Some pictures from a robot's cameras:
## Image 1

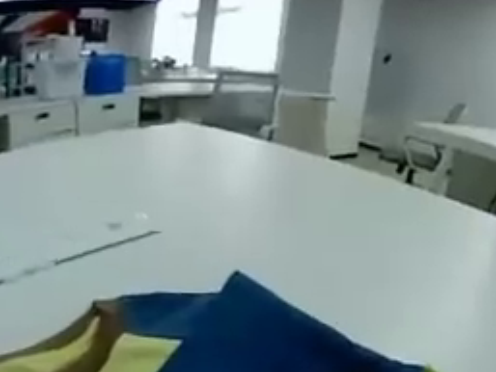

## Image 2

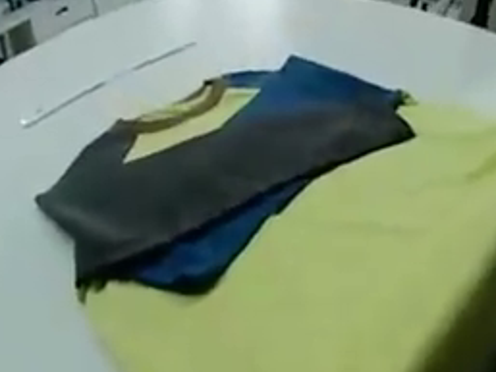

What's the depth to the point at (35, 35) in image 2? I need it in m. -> 2.053
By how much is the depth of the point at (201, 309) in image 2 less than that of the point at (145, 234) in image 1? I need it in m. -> 0.182
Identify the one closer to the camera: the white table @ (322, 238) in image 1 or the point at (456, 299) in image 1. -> point at (456, 299) in image 1
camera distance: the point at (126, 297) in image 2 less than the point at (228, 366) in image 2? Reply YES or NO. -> NO
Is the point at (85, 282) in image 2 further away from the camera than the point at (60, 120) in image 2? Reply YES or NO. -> NO
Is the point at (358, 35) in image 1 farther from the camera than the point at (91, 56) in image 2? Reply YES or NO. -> YES
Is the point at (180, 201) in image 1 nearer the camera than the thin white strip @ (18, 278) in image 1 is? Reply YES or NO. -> NO
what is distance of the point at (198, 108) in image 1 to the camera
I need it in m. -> 3.176
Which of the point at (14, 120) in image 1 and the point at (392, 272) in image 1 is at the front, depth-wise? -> point at (392, 272) in image 1
